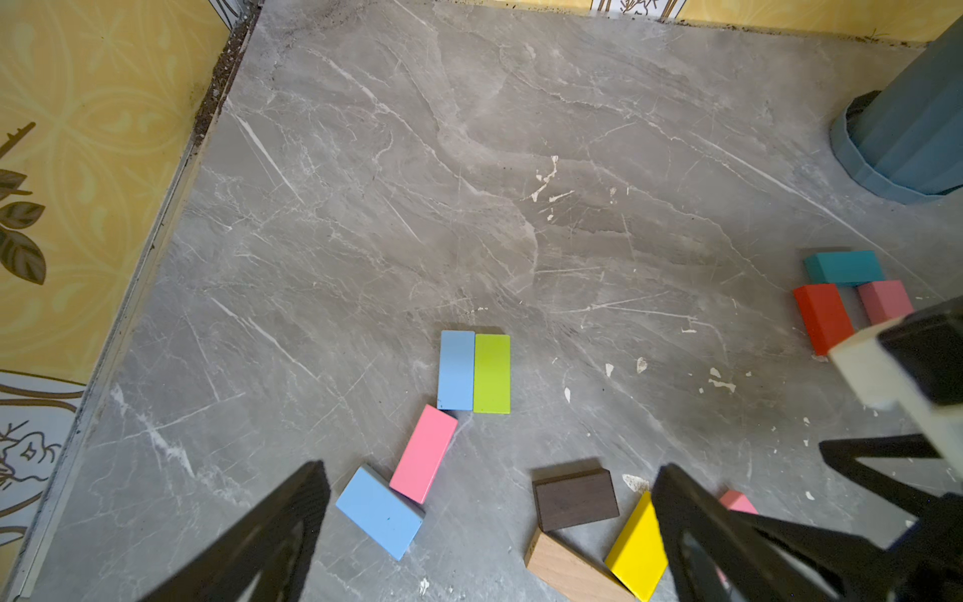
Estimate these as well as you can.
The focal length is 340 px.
In a copy of this image mirrored left-to-right, is the red block near 817,297 to the left or right of the pink block near 413,479? -> Left
Going sideways from the right border of the picture to the red block near 817,297, would the path cross the light blue block near 389,517's horizontal position? -> No
